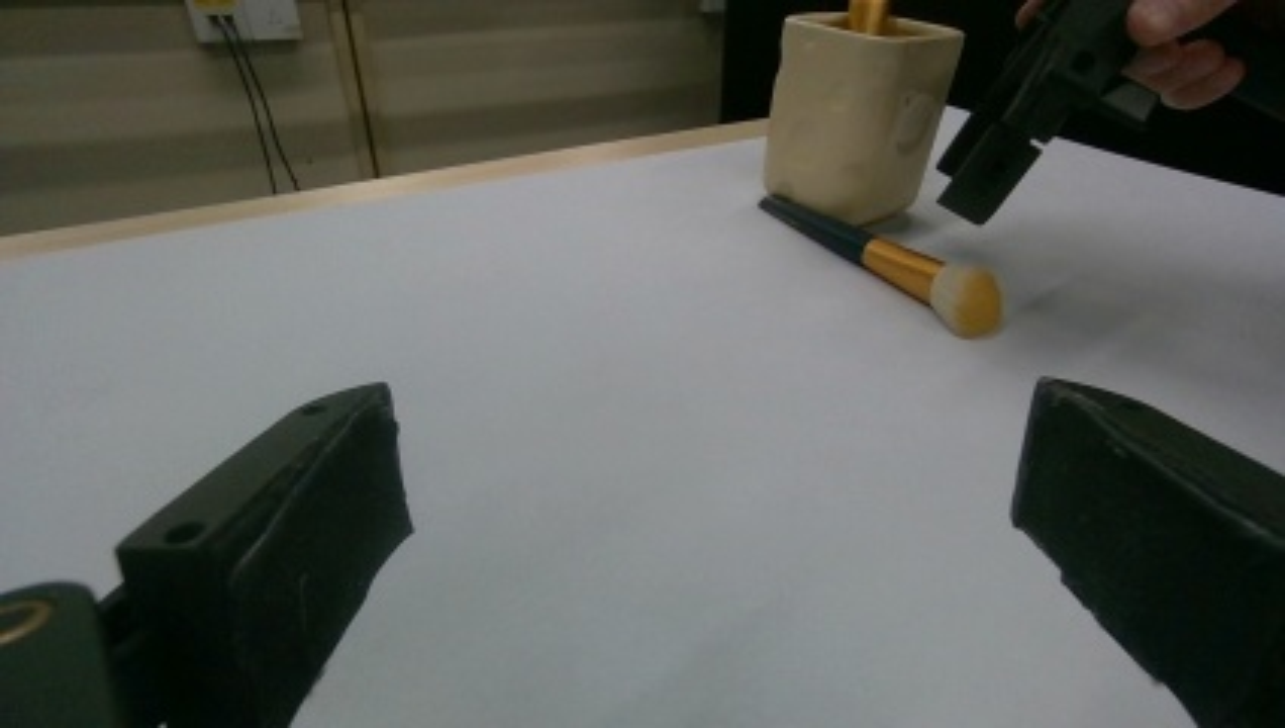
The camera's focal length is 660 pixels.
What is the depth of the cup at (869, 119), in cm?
37.7
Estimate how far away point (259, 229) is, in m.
0.366
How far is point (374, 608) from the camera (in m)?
0.178
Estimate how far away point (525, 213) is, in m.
0.400
